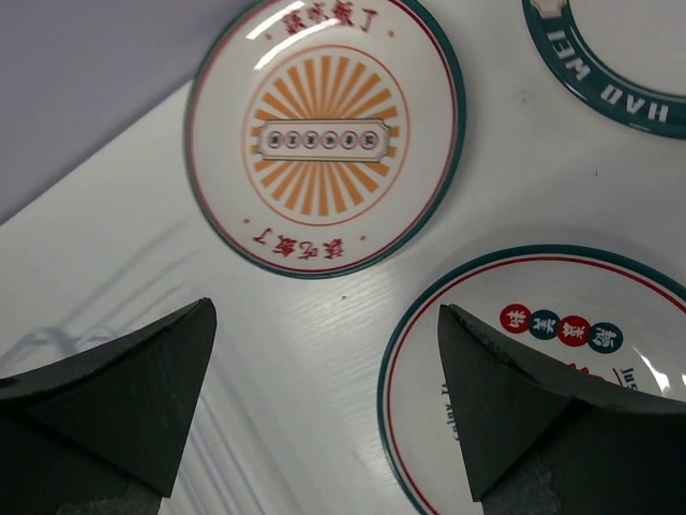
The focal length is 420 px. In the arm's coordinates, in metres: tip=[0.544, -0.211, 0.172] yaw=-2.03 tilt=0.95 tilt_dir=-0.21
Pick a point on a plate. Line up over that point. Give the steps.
Plate: pixel (325, 117)
Where the gripper would land: (402, 292)
Gap right in the picture ≈ -0.054 m
Gap up in the picture ≈ 0.121 m
Picture right, in the arm's axes = (cos(yaw), sin(yaw)) = (cos(-2.03), sin(-2.03)) = (-0.443, -0.896)
Picture up, in the arm's axes = (-sin(yaw), cos(yaw)) = (0.896, -0.443)
Move = gap right · picture right + gap up · picture up = -0.054 · (-0.443, -0.896) + 0.121 · (0.896, -0.443) = (0.132, -0.005) m
New position = tip + move = (0.544, -0.211) + (0.132, -0.005) = (0.676, -0.216) m
Distance to move = √(0.132² + (-0.005)²) = 0.132 m
Lined up already (within 0.02 m)? 0.132 ≥ 0.02, so no
